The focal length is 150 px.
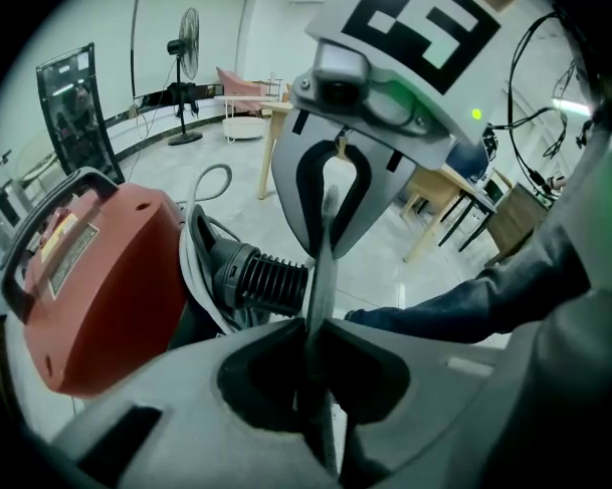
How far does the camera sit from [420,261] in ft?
2.395

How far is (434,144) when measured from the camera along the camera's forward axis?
6.9 cm

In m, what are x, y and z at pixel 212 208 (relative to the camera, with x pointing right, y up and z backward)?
(-0.477, 0.184, -0.695)

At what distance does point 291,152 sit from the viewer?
0.097 meters

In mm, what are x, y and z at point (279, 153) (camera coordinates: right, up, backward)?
(-19, 66, -99)

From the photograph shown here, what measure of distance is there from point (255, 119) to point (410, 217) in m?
1.806

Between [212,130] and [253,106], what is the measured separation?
2.102 ft

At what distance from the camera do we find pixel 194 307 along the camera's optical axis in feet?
0.350

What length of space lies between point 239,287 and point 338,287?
0.508m

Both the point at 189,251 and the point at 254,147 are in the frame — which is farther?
the point at 254,147

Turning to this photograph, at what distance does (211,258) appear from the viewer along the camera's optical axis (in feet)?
0.364

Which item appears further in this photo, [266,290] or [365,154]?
[266,290]

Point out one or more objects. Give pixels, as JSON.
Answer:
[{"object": "pedestal fan", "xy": [188, 40]}, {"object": "dust bag", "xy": [319, 282]}, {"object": "red vacuum cleaner", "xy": [97, 292]}]

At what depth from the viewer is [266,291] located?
0.114 meters

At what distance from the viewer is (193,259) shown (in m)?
0.096

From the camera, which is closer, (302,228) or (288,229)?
(302,228)

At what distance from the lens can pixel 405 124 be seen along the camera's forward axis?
0.223ft

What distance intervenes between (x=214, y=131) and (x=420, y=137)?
2401 mm
